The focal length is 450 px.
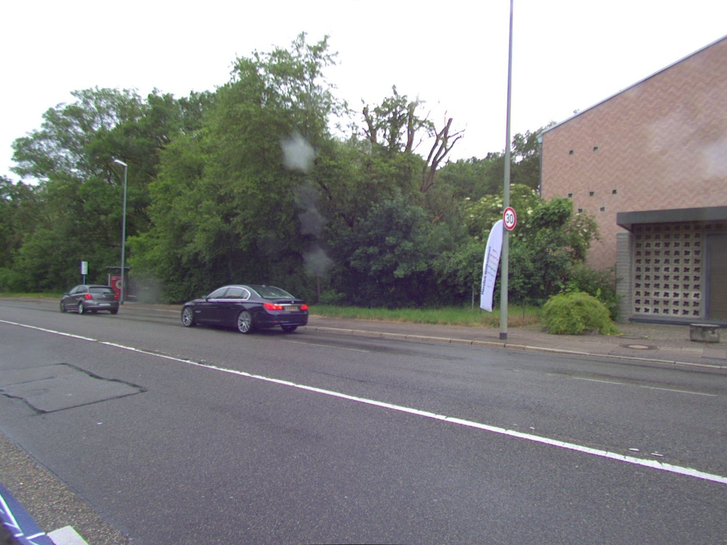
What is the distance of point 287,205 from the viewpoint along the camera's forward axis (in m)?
20.0

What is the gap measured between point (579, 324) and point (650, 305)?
6476 mm

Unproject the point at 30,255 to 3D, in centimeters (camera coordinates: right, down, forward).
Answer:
(-3390, -174, 4571)

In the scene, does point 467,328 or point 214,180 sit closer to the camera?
point 467,328

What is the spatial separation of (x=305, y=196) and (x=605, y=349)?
13.8 meters

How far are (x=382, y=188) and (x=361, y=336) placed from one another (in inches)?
380

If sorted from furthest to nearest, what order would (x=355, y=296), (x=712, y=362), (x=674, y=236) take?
(x=355, y=296)
(x=674, y=236)
(x=712, y=362)

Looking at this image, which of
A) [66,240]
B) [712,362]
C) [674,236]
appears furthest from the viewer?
[66,240]

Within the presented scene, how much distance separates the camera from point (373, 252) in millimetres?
19782

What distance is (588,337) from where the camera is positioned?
485 inches

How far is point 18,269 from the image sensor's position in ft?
166

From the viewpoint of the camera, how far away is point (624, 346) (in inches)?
426

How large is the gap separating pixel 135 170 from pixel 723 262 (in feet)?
148

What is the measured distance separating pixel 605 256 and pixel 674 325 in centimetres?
628

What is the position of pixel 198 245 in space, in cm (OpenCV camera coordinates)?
(-928, -151, 2546)

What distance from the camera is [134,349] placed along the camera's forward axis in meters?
9.74

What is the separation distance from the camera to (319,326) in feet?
42.2

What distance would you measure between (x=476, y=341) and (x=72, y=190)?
143ft

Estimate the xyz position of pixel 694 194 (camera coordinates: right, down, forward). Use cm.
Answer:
(1406, -321, 1940)

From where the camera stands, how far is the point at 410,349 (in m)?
10.8

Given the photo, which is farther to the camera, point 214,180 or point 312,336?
point 214,180

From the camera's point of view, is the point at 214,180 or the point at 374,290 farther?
the point at 214,180

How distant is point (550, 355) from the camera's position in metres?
10.2
